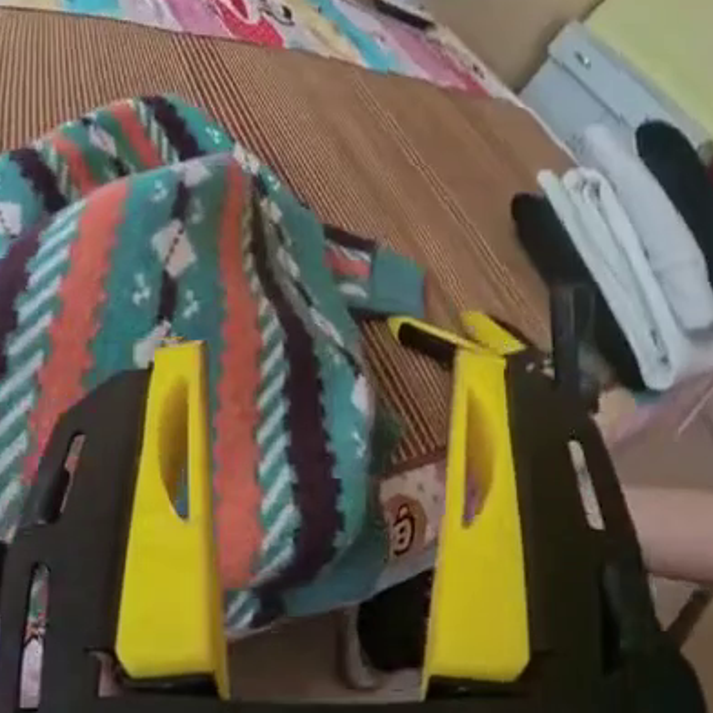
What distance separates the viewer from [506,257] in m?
0.856

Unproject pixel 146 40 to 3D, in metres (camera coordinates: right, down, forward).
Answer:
(-0.365, -0.556, 0.758)

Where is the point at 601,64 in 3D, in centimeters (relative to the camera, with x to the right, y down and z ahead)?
(121.2, -143.1, 213.4)

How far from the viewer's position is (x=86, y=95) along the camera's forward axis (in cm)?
60.4

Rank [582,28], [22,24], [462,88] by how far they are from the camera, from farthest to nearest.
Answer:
[582,28] → [462,88] → [22,24]

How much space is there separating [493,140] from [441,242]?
1.834 feet

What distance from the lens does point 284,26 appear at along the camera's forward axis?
1.058 meters

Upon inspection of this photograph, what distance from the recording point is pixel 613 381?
793mm

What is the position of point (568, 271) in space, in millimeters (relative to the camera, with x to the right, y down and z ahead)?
(369, -147, 846)

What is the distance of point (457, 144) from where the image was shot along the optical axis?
1045 millimetres

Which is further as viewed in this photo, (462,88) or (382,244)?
(462,88)

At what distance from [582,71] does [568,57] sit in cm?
12.0

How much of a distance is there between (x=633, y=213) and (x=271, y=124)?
0.602 m

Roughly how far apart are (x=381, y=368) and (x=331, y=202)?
0.301 meters

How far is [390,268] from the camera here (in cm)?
62.4

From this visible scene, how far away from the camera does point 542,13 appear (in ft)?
6.978

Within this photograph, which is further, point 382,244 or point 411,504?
point 382,244

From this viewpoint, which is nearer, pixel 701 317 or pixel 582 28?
pixel 701 317

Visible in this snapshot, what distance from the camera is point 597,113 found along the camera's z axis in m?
2.176

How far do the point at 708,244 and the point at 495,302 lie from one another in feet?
1.226

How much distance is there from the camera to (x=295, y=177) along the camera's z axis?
70.0cm

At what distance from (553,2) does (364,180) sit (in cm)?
218.6

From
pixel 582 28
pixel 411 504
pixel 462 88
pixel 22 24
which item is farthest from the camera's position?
pixel 582 28
